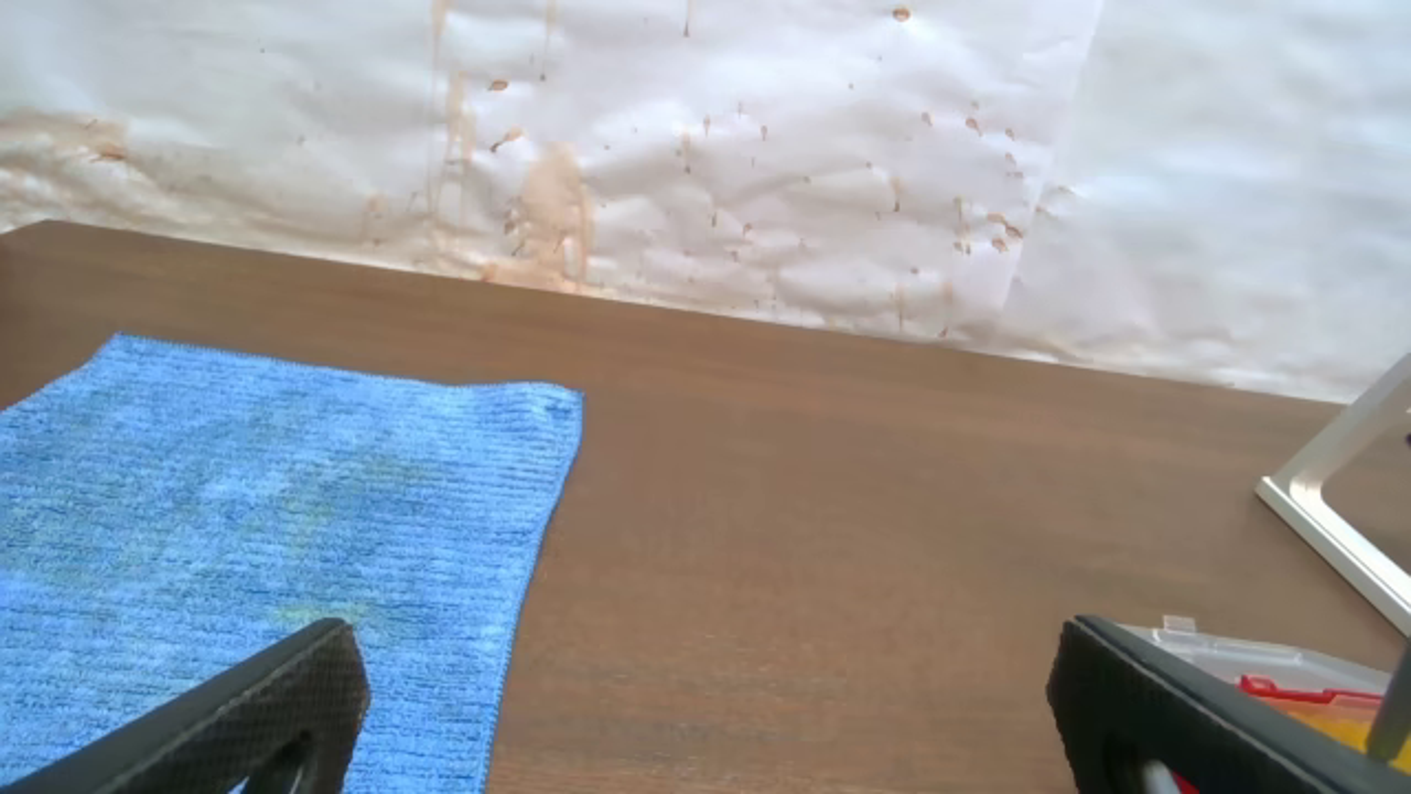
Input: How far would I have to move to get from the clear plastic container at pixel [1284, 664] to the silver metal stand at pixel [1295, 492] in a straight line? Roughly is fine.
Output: 175 millimeters.
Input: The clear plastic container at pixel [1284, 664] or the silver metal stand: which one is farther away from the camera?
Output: The silver metal stand.
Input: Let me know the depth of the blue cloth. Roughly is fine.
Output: 326 millimeters.
